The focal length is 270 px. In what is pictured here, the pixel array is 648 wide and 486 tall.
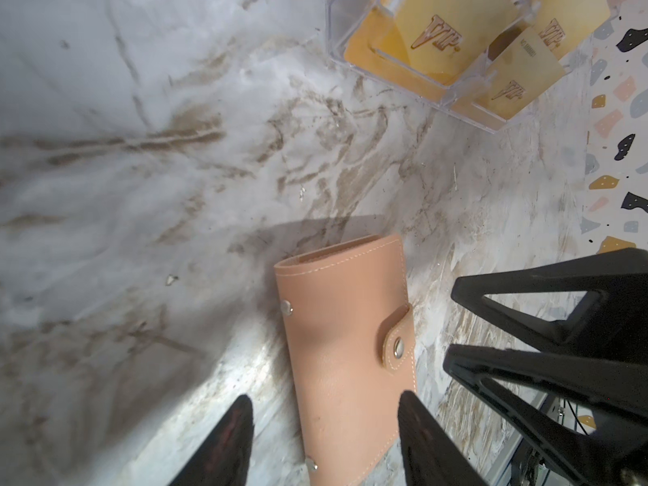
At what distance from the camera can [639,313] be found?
0.378 feet

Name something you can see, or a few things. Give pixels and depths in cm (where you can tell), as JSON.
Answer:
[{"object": "credit cards", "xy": [437, 46], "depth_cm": 13.8}, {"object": "clear stand", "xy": [452, 94]}]

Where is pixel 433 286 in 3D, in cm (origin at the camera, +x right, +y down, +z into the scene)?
(8.2, 3.1, 20.2)

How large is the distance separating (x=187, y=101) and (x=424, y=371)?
21.2 cm

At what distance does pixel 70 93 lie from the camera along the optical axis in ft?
0.260

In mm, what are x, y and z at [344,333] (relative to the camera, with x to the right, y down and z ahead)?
(9, 37, 116)

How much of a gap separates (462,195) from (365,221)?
114 mm

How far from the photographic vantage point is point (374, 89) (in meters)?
0.154

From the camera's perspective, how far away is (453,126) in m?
0.207

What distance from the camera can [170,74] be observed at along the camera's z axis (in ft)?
0.307

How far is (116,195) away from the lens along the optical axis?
0.086 meters

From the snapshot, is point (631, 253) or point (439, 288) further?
point (439, 288)

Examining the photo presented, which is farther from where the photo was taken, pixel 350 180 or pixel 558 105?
pixel 558 105

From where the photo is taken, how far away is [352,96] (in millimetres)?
144

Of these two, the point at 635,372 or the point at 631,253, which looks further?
the point at 631,253

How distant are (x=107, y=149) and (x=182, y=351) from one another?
0.221 feet

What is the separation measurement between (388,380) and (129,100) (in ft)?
0.504

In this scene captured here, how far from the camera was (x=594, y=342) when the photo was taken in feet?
0.418
